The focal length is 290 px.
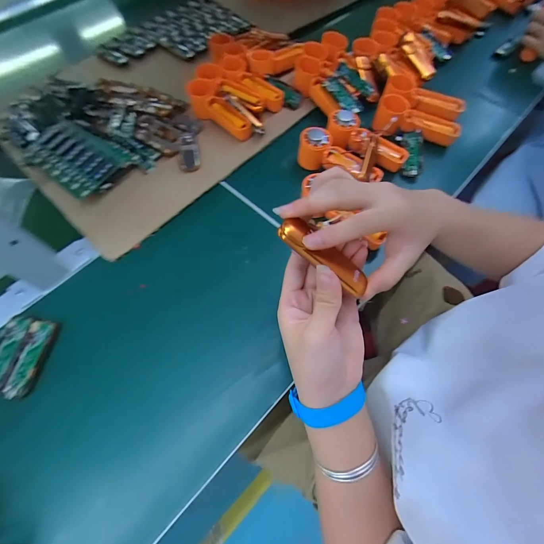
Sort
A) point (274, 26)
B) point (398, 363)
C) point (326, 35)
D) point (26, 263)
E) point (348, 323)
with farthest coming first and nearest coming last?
1. point (274, 26)
2. point (326, 35)
3. point (26, 263)
4. point (398, 363)
5. point (348, 323)

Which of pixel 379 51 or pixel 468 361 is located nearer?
pixel 468 361

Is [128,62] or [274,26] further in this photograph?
[274,26]

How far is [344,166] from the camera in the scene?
416 mm

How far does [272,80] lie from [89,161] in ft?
1.09

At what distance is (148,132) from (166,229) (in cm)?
18.9

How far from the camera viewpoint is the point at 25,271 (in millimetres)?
355

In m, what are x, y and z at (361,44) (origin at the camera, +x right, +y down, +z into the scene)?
(0.162, -0.411, 0.517)

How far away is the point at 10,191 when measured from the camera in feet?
1.40

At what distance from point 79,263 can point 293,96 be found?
0.42 metres

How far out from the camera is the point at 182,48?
589mm

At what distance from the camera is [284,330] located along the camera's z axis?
236 millimetres

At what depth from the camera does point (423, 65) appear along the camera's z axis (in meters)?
0.53

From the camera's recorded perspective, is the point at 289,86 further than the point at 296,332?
Yes

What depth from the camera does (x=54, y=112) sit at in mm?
469

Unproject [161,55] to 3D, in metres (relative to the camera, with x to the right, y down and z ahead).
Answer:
(-0.224, -0.439, 0.579)

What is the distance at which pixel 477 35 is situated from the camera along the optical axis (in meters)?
0.59

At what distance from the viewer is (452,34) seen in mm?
564

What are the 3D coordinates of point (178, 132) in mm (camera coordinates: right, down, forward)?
(-155, -232, 475)

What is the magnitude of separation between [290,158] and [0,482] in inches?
20.65

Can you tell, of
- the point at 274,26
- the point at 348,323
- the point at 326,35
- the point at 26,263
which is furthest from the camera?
the point at 274,26

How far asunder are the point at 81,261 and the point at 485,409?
1.493ft

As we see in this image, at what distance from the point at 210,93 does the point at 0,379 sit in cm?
47.8
